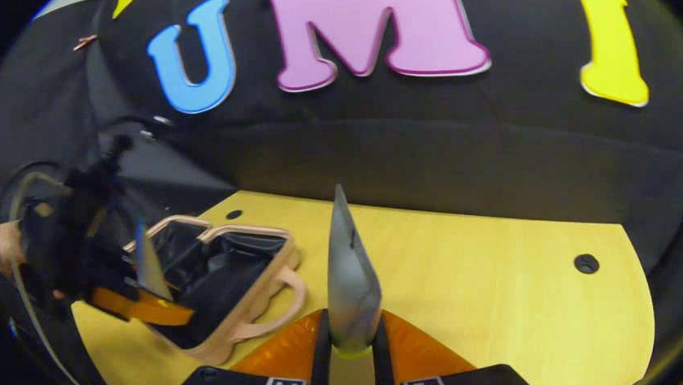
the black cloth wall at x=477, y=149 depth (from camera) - 40 cm
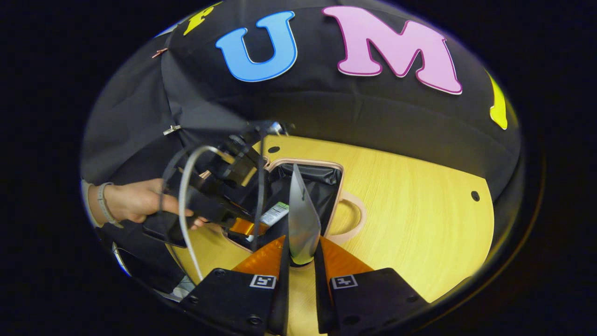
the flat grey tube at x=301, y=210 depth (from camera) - 9 cm
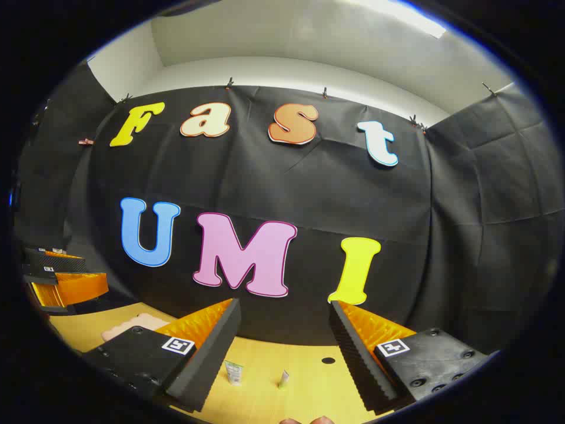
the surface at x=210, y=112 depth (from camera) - 72 cm
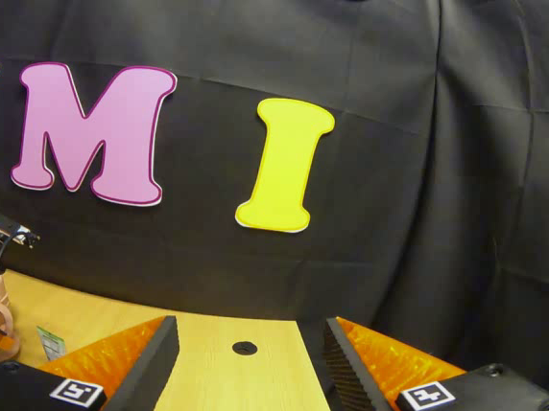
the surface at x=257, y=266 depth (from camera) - 68 cm
